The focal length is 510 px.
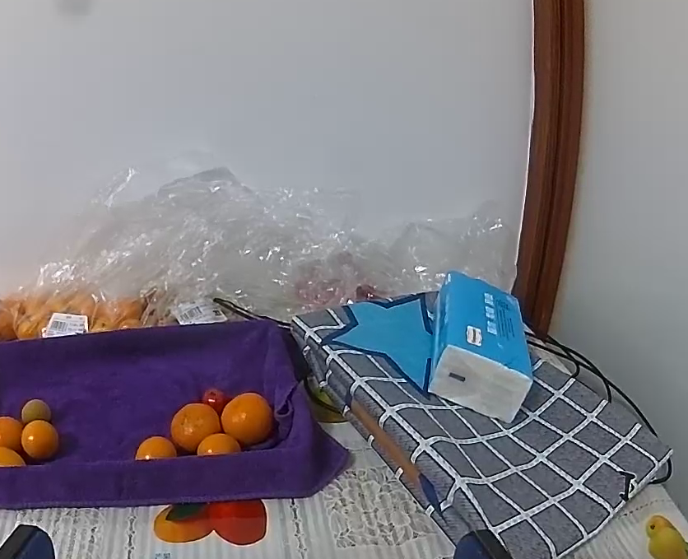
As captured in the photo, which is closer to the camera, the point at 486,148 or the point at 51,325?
the point at 51,325

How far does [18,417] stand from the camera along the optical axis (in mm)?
401

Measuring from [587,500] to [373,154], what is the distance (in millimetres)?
484

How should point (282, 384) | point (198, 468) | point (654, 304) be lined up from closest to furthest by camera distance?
1. point (198, 468)
2. point (282, 384)
3. point (654, 304)

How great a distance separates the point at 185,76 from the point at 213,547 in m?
0.52

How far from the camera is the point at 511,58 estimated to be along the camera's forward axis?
0.65m

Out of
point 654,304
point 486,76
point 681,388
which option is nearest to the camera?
point 681,388

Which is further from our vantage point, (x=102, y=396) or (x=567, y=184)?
(x=567, y=184)

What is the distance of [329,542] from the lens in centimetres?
32.0

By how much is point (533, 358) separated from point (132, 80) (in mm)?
562

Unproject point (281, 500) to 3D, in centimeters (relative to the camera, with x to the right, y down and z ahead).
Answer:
(-4.4, 16.5, 35.3)

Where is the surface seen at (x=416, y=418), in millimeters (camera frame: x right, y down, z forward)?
(58, 106, 383)

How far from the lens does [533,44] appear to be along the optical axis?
2.140 ft

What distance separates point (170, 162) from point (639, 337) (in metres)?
0.63

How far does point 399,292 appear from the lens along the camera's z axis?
2.092 feet

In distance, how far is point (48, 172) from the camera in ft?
1.85

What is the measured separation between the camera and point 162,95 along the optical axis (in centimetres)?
57.3

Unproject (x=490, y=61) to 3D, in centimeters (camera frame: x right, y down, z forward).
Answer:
(21.3, -31.3, 65.2)

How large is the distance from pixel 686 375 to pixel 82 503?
64.6cm

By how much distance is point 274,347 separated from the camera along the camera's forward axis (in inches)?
19.39

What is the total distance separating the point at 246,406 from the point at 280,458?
0.201 ft

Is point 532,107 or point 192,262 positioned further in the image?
point 532,107

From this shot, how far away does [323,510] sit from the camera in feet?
1.14
